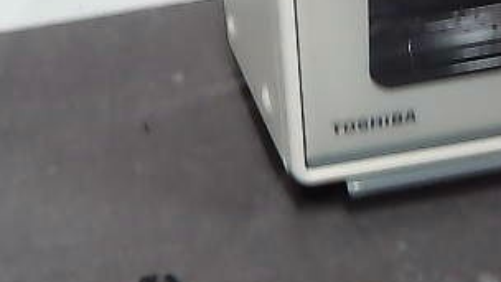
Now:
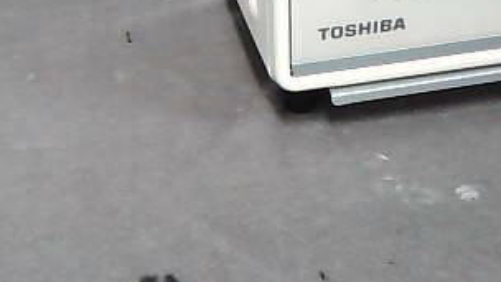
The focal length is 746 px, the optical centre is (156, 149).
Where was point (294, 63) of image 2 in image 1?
[309, 156]
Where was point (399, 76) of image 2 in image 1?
[414, 165]
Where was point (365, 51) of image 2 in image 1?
[378, 143]
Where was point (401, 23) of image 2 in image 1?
[412, 116]
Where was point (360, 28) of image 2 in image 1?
[372, 122]
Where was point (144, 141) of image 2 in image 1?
[165, 234]
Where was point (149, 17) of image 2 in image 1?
[166, 106]
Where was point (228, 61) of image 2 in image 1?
[245, 150]
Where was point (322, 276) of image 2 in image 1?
out of view
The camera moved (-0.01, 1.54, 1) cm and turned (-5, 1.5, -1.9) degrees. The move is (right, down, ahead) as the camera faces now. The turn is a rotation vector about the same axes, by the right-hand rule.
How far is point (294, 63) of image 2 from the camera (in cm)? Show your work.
Match in image 1: (309, 156)
Lens distortion: small
Without the rotation = (309, 156) rotated by (5, -1.5, 1.9) degrees = (290, 96)
Disparity in y = 96 - 63 = 33 px
Pixels from centre = 96 - 149 = -53 px
Depth = (focal length * move down - pixels from centre * move ahead) / disparity = (746 * 1.54 - (-53) * 1) / 33 = (1148.84 - (-53)) / 33 = 1201.84 / 33 = 36.4 cm
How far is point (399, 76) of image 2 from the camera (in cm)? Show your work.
Match in image 1: (414, 165)
Lens distortion: small
Without the rotation = (414, 165) rotated by (5, -1.5, 1.9) degrees = (393, 108)
Disparity in y = 108 - 76 = 32 px
Pixels from centre = 108 - 149 = -41 px
Depth = (focal length * move down - pixels from centre * move ahead) / disparity = (746 * 1.54 - (-41) * 1) / 32 = (1148.84 - (-41)) / 32 = 1189.84 / 32 = 37.2 cm
